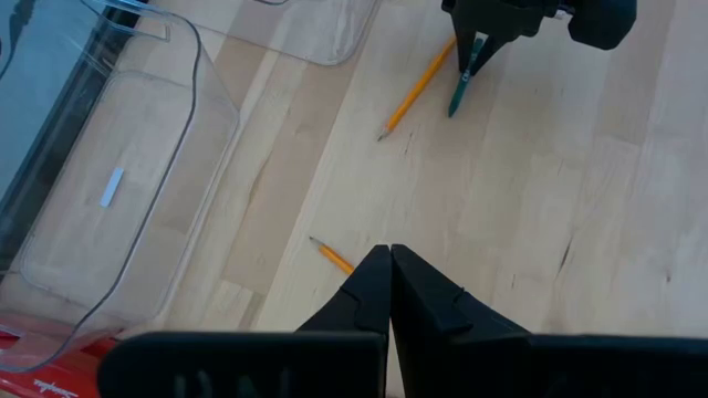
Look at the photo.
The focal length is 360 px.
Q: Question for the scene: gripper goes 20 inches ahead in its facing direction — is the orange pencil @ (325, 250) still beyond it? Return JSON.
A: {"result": false}
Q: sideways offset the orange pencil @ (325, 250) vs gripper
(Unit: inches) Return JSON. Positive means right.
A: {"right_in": -1.5}
